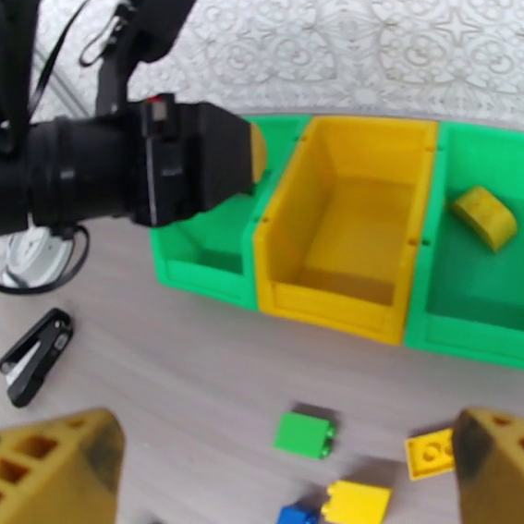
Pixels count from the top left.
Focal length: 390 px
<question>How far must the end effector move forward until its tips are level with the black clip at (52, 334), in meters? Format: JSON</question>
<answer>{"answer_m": 0.242}</answer>
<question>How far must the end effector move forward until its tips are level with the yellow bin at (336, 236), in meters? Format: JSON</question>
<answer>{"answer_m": 0.270}</answer>
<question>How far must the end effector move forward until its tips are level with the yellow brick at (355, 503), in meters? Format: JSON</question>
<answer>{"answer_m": 0.053}</answer>
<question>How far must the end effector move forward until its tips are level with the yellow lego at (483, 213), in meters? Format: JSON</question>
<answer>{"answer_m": 0.226}</answer>
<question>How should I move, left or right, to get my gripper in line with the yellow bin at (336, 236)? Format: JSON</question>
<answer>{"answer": "right"}</answer>
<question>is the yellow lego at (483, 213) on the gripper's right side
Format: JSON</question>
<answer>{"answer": true}</answer>
